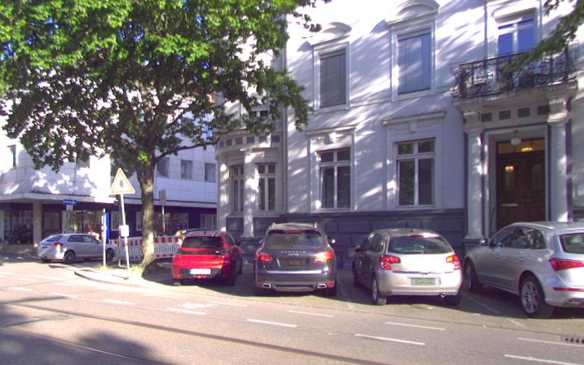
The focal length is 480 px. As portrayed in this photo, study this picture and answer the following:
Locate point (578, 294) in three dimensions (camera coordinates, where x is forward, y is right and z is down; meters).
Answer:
(8.25, 4.55, 1.76)

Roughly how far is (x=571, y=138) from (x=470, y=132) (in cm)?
245

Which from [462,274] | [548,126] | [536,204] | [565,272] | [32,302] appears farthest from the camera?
[536,204]

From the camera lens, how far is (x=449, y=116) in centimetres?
1580

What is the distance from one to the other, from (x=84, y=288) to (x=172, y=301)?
421cm

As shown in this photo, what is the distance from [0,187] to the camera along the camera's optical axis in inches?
1131

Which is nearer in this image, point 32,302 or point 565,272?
point 565,272

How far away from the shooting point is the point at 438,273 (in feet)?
31.5

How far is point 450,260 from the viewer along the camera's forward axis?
31.9 feet

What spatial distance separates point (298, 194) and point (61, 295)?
9188 mm

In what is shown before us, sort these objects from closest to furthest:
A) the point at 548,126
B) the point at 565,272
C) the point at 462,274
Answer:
1. the point at 565,272
2. the point at 462,274
3. the point at 548,126

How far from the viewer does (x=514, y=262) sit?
9668 millimetres

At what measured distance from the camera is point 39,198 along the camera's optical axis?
26953 millimetres

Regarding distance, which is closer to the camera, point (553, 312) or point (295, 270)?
point (553, 312)

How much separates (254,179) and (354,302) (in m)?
9.48

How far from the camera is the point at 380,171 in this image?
54.8ft

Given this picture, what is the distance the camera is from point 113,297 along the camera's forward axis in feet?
38.5

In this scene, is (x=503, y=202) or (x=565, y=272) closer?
(x=565, y=272)

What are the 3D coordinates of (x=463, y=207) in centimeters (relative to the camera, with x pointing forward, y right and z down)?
(1534, 514, 78)

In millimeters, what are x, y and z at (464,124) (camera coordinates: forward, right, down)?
(15568, 5146, -1668)

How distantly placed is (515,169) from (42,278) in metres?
16.9

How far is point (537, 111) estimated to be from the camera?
14.4 m

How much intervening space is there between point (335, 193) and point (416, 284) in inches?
323
